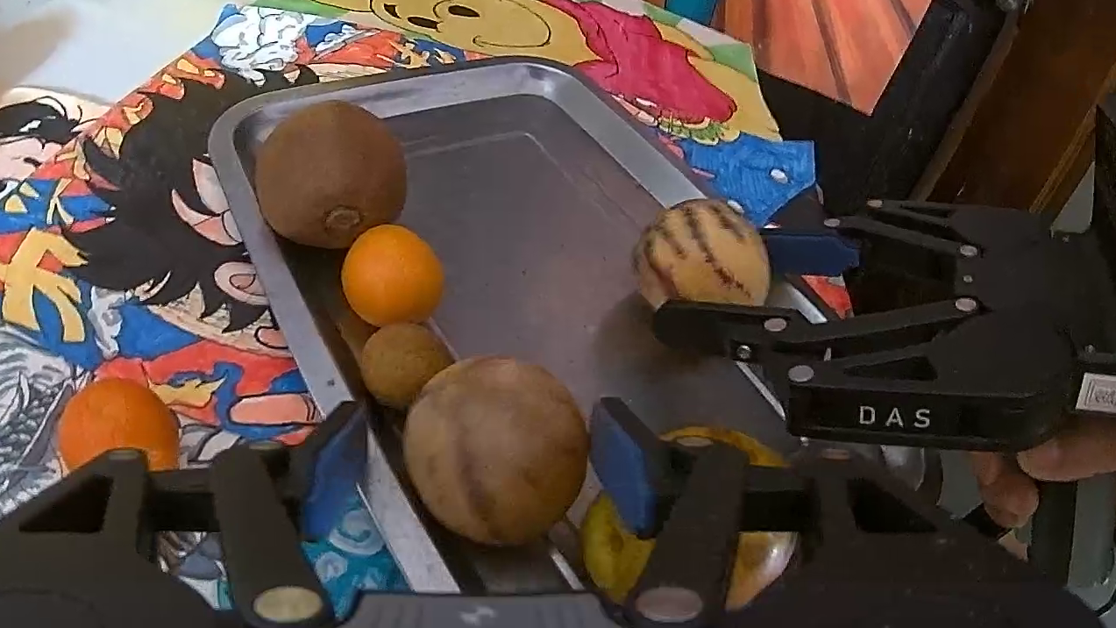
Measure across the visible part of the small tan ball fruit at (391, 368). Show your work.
Actual span ≈ 2.7 cm
Edge pixels: (368, 391), (433, 328)
Span in pixels = √((433 − 368)² + (391 − 328)²) = 91 px
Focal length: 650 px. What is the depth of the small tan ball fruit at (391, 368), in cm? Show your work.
Distance = focal length × actual span ÷ span in pixels = 650 × 2.7 ÷ 91 = 19.3 cm
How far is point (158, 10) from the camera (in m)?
0.37
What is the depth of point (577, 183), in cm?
29.9
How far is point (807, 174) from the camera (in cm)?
34.5
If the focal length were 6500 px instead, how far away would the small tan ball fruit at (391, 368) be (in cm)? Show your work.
Distance = focal length × actual span ÷ span in pixels = 6500 × 2.7 ÷ 91 = 192.9 cm
